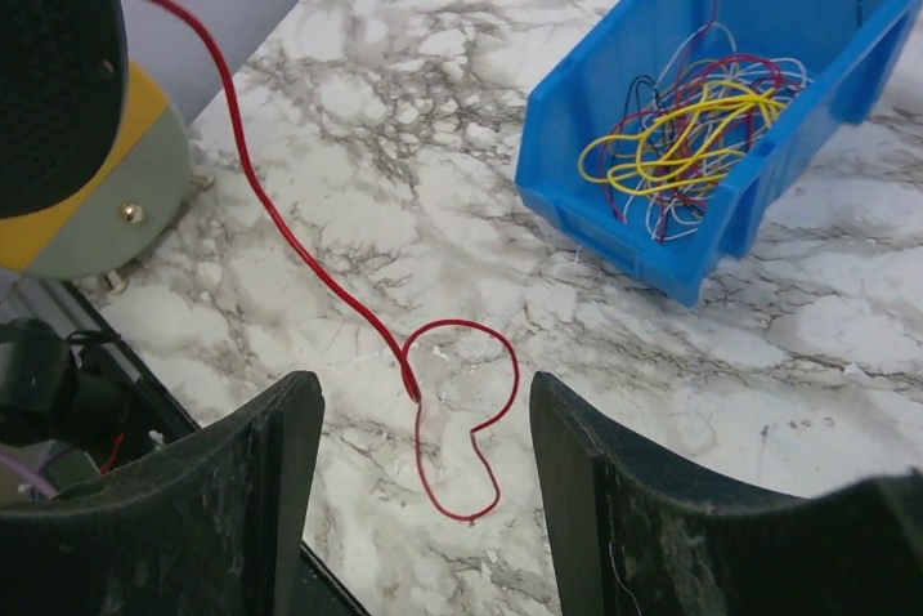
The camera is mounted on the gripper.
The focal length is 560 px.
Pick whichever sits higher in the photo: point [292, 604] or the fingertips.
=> the fingertips
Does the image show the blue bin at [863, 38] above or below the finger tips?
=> above
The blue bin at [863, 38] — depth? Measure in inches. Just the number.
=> 12.1
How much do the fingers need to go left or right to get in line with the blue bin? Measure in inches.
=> right 9.4
